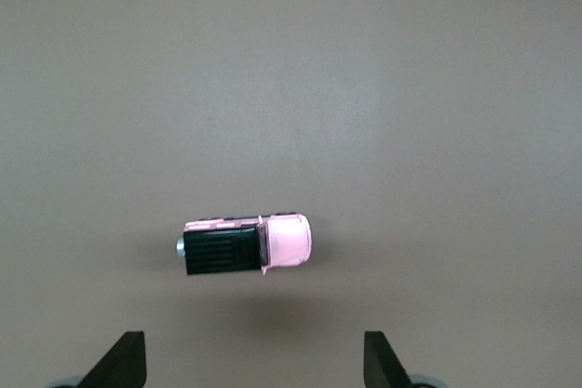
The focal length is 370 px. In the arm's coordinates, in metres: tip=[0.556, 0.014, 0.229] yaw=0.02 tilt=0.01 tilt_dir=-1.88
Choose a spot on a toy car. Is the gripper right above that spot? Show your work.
Toy car: pixel (262, 243)
Spot straight below the gripper: (269, 244)
Gap right in the picture ≈ -0.006 m
Gap up in the picture ≈ 0.002 m
Picture right, in the arm's axes = (cos(yaw), sin(yaw)) = (cos(0.02), sin(0.02)) = (1.000, 0.020)
Picture up, in the arm's axes = (-sin(yaw), cos(yaw)) = (-0.020, 1.000)
Move = gap right × picture right + gap up × picture up = -0.006 × (1.000, 0.020) + 0.002 × (-0.020, 1.000) = (-0.006, 0.002) m
New position = tip + move = (0.556, 0.014) + (-0.006, 0.002) = (0.550, 0.016) m
Distance to move = √((-0.006)² + 0.002²) = 0.006 m
Lined up (within 0.02 m)? 0.006 < 0.02, so yes
